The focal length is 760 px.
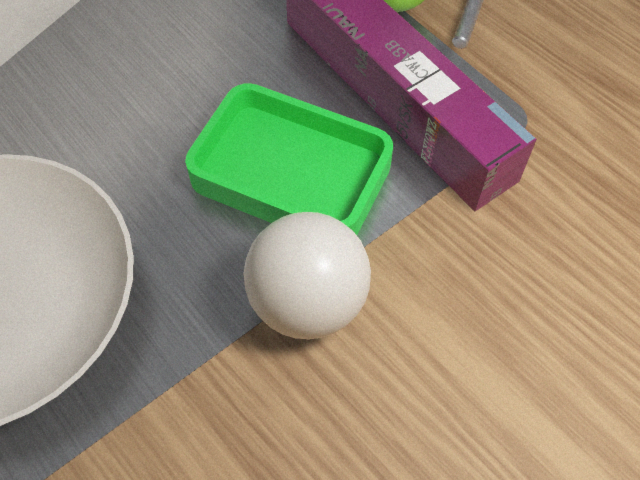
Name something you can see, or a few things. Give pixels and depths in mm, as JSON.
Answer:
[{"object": "tray", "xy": [288, 158], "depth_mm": 477}]

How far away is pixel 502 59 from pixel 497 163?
0.430ft

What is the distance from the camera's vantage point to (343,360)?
41.4 centimetres

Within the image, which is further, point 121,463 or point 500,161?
point 500,161

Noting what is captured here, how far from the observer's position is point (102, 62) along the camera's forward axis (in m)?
0.521

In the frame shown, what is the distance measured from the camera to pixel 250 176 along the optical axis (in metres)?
0.470

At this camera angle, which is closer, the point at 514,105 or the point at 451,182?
the point at 451,182

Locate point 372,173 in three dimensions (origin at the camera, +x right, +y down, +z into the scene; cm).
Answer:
(3.1, -3.9, 45.0)

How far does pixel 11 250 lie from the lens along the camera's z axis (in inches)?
17.42

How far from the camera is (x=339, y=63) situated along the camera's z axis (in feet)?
1.657

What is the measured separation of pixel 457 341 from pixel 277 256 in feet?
0.385

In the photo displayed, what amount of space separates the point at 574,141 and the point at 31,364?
35.2 centimetres

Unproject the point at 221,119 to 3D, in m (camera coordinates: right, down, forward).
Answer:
(-0.061, -0.075, 0.474)

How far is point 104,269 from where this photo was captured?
42.5 cm

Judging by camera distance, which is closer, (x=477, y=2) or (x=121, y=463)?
(x=121, y=463)

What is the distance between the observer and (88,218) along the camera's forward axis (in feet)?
1.438

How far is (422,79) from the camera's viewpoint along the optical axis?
1.495ft

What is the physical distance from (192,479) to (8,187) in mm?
204
